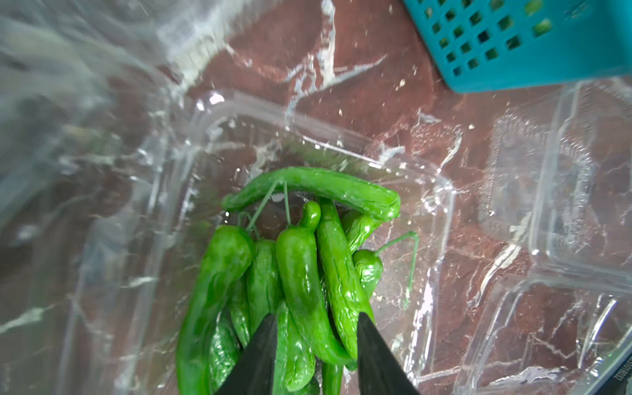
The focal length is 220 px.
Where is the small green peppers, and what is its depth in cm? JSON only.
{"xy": [297, 270], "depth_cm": 11.1}
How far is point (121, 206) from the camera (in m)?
0.124
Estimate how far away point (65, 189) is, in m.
0.117
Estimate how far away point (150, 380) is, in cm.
13.1
